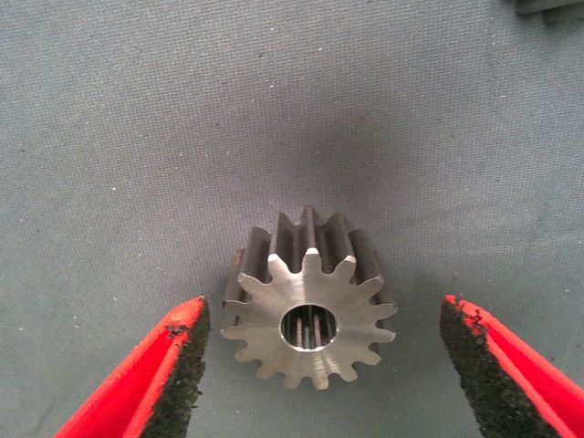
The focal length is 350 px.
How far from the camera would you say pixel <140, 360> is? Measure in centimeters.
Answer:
That's 6.7 cm.
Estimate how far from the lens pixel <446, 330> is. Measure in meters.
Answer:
Somewhere near 0.090 m.
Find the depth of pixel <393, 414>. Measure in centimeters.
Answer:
Somewhere near 15.4 cm.
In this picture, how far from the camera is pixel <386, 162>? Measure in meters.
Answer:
It's about 0.109 m away.
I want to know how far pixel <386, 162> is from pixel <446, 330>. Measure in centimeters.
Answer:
That's roughly 5.1 cm.
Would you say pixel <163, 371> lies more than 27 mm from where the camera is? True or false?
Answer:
True
